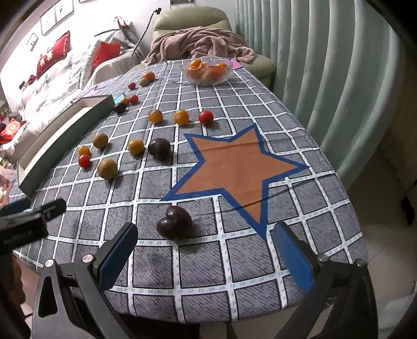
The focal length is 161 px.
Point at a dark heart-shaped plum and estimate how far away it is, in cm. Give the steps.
Pixel: (176, 222)
Edge pixels: (166, 239), (187, 211)
Span in the image = sqrt((187 - 166)^2 + (239 - 211)^2) = 35 px
Actual span ≈ 2.7 cm
Distance from the camera = focal length * actual span / span in the image = 161 * 2.7 / 35 = 12.4 cm
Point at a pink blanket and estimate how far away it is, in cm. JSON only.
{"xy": [200, 42], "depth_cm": 72.6}
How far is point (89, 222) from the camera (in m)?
0.140
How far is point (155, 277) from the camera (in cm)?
10.5
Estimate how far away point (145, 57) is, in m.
1.205
